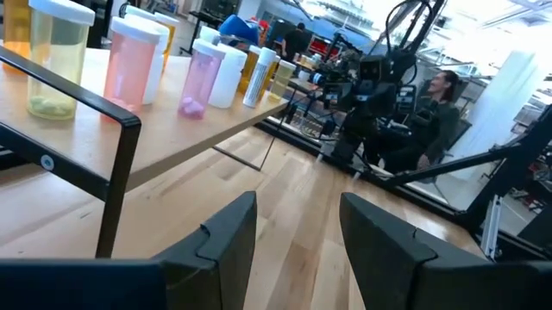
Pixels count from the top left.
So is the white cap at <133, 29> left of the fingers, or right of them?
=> Left, I think.
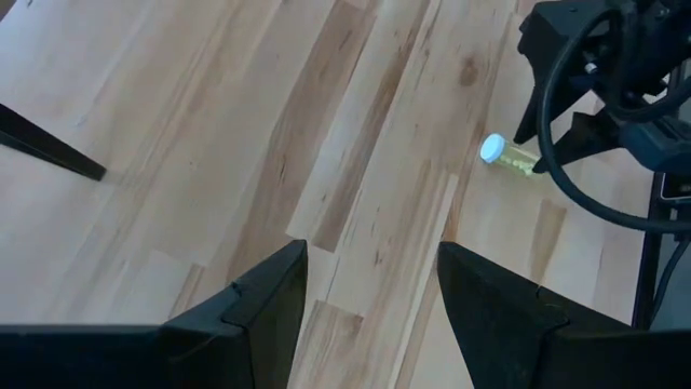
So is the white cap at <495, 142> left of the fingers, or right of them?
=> Right, I think.
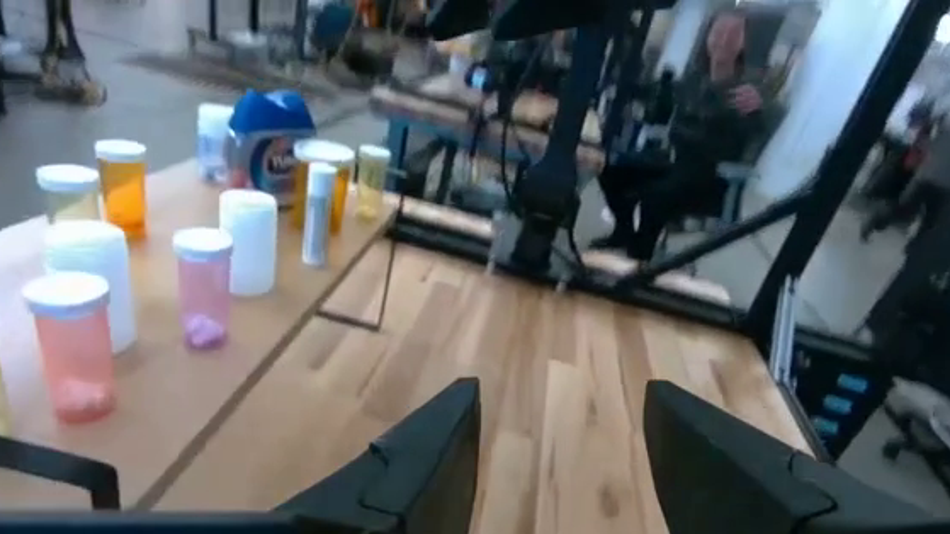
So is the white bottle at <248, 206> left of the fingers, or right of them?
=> Left, I think.
